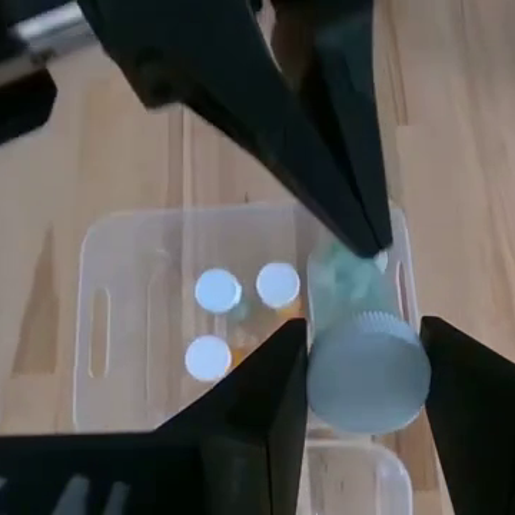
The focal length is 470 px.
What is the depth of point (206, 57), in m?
0.103
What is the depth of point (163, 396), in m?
0.325
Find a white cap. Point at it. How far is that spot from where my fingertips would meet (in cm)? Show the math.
Where the fingertips would meet: at (370, 336), depth: about 10.9 cm
White cap: at (209, 351), depth: about 27.3 cm
Ahead = object depth - fingertip depth = 27.3 - 10.9 = 16.4 cm
Right of the fingertips: about -7.9 cm
Down from the fingertips: about 3.7 cm
Total distance = sqrt(ahead^2 + right^2 + down^2) = sqrt(16.4^2 + (-7.9)^2 + 3.7^2) = 18.6 cm
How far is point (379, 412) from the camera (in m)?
0.093
